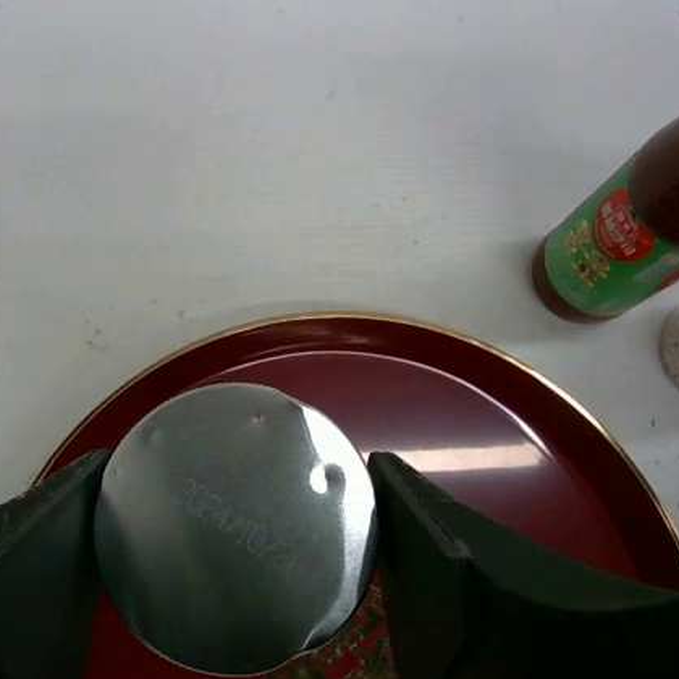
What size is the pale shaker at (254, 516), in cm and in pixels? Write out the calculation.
Physical size ~ 5.6 cm
Endpoints: (110, 594), (361, 459)
Size in pixels = sqrt((361 - 110)**2 + (594 - 459)**2) = 285 px
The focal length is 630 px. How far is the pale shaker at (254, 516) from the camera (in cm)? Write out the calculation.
Depth = focal length * physical size / size in pixels = 630 * 5.6 / 285 = 12.4 cm
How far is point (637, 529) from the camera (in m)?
0.28
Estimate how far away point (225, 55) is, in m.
0.34
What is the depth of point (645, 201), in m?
0.23
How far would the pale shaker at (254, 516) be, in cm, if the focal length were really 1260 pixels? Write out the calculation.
Depth = focal length * physical size / size in pixels = 1260 * 5.6 / 285 = 24.8 cm
